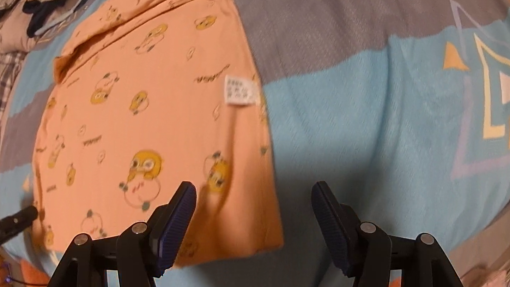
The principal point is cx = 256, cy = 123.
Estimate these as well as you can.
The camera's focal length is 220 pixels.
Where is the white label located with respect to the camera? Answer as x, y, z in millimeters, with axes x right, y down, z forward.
-10, -27, 152
